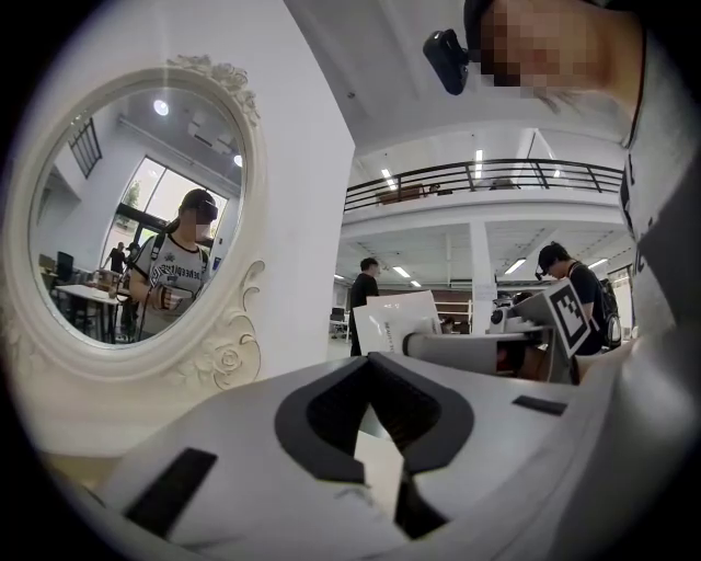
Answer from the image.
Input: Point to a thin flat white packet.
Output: (395, 321)
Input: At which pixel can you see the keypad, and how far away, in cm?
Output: no keypad in view
